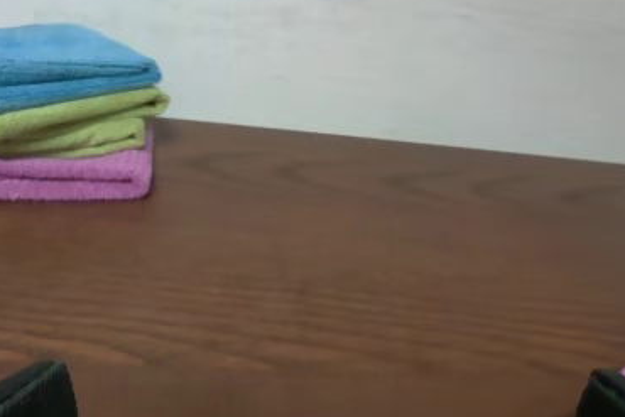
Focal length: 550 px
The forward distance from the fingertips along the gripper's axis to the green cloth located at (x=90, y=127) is 36.4 centimetres.
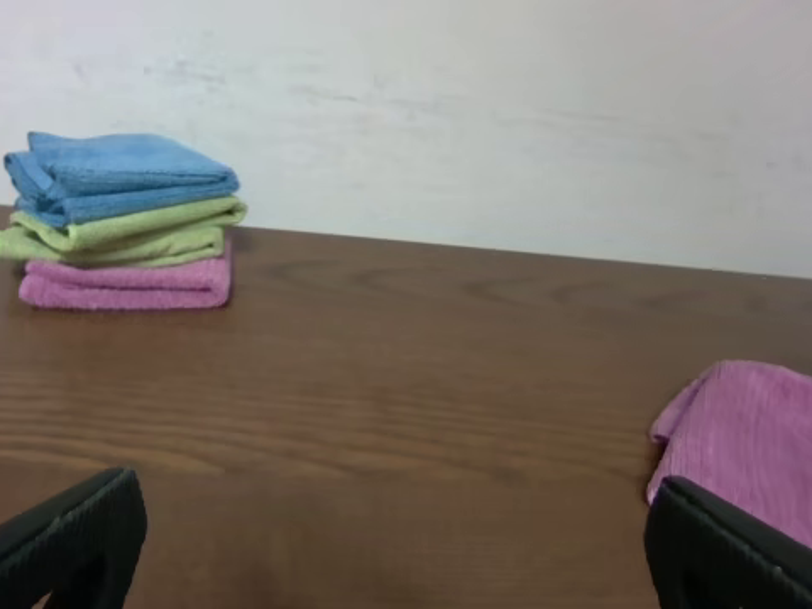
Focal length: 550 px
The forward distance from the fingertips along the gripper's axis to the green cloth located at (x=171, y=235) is 36.8 centimetres.
